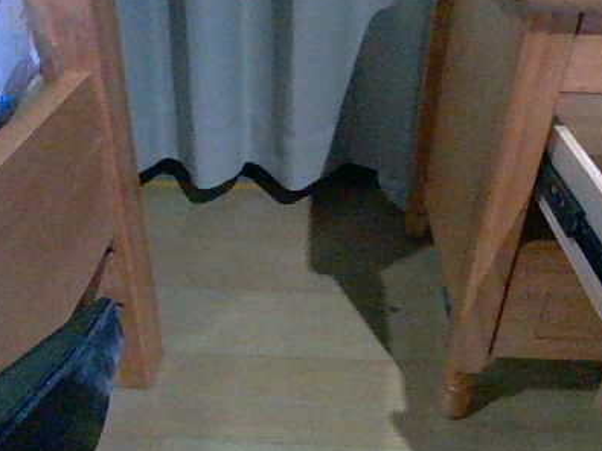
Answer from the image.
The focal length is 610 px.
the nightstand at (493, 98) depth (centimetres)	51.3
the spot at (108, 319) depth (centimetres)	9.7
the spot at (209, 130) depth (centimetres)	96.4
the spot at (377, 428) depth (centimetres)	68.0
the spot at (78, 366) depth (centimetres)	8.6
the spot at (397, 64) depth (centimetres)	89.6
